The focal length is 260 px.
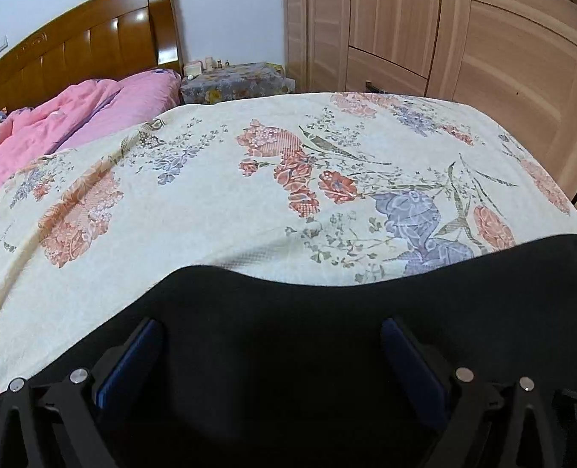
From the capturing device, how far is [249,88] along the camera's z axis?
1.09 metres

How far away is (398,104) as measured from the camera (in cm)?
30.6

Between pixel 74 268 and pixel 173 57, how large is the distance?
4.658ft

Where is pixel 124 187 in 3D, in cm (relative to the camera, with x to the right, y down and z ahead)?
(-14.0, -4.2, 19.2)

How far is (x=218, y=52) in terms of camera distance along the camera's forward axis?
122.8 cm

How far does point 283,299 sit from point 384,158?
165 mm

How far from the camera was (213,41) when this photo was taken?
3.824 ft

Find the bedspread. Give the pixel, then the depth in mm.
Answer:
[230,188], 186 mm

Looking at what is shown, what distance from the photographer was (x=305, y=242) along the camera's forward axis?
6.08 inches

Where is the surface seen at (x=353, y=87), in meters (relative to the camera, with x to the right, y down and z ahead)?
(0.226, -0.504, 0.779)

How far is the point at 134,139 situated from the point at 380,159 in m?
0.24

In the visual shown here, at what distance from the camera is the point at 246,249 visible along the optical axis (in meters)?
0.15

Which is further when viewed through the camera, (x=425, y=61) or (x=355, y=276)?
(x=425, y=61)

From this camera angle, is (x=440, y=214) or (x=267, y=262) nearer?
(x=267, y=262)

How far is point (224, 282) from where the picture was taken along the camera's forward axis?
4.54 inches

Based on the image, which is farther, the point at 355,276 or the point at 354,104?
the point at 354,104

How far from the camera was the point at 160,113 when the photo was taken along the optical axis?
0.73 meters

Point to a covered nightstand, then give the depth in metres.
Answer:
(235, 82), 1.060 metres

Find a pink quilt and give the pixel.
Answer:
(39, 137)

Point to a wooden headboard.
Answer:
[82, 53]

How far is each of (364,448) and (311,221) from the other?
0.425ft
